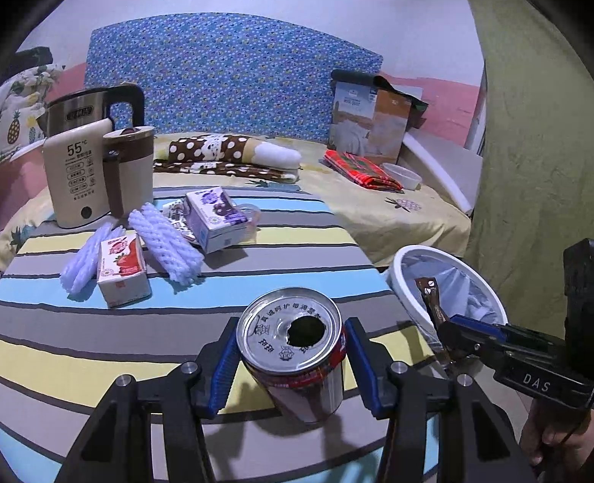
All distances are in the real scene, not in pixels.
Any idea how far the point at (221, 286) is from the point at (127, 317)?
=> Around 10.5 cm.
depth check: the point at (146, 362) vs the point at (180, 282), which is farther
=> The point at (180, 282).
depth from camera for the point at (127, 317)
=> Around 16.8 cm.
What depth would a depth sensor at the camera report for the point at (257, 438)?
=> Around 11.5 cm.
